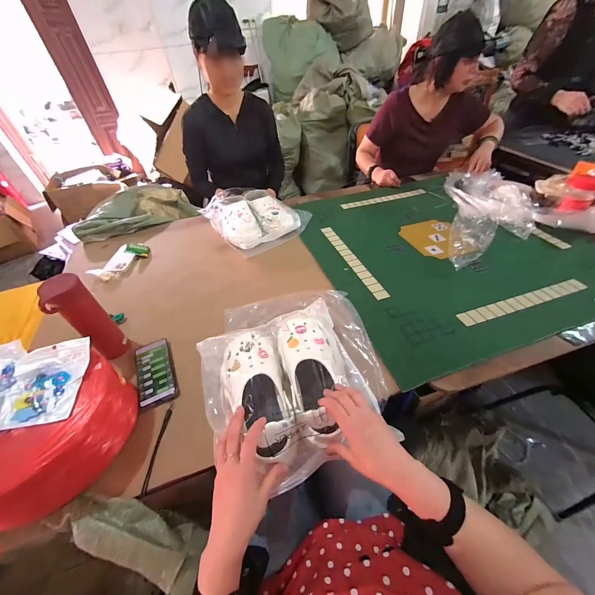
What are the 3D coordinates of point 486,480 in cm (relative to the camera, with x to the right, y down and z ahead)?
(65.3, 63.0, 91.8)

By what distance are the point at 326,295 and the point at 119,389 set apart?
520 millimetres

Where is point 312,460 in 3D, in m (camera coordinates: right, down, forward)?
(0.025, 0.274, 0.449)

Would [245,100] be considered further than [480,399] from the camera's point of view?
No

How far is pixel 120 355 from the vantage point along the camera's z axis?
2.066ft

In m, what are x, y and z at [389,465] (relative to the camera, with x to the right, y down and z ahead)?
(0.128, 0.234, 0.371)

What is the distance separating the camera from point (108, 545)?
0.40 meters

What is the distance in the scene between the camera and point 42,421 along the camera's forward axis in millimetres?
411

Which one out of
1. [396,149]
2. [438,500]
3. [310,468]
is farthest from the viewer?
[396,149]

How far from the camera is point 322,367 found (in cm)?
48.8

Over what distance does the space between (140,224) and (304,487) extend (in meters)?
1.13

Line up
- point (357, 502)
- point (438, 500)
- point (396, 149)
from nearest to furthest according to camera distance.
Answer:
point (438, 500)
point (357, 502)
point (396, 149)

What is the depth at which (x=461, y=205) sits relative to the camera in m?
1.12

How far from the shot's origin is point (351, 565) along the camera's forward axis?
37.4cm

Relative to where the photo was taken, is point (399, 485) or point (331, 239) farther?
point (331, 239)

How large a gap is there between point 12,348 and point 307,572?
635 mm

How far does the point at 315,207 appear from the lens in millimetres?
1136

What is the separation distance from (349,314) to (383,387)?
0.21m

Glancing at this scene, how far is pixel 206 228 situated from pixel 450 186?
3.690ft

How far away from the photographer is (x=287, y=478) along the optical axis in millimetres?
426

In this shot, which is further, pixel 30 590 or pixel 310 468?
pixel 30 590

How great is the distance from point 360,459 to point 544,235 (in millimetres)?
1097

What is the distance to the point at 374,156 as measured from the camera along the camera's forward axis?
4.822 ft
